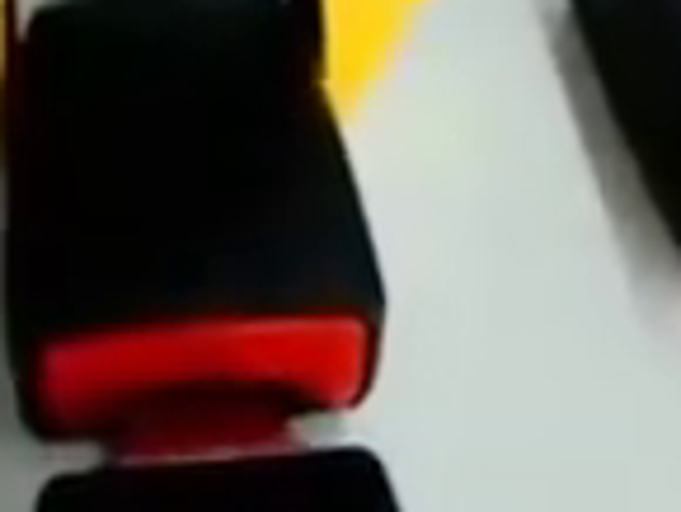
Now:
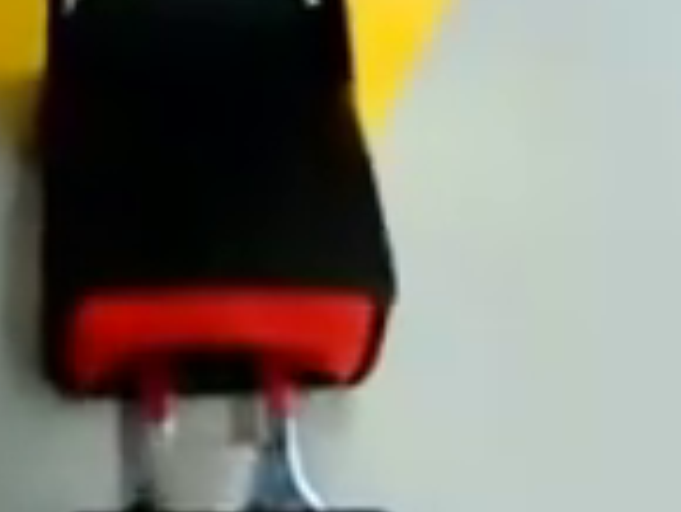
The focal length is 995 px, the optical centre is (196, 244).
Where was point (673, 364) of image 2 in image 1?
out of view
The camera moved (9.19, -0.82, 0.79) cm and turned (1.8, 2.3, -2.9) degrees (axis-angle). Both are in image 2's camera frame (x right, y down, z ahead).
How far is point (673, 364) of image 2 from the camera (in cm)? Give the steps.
Match in image 1: out of view, so can't triangulate
Depth ≈ 16.3 cm
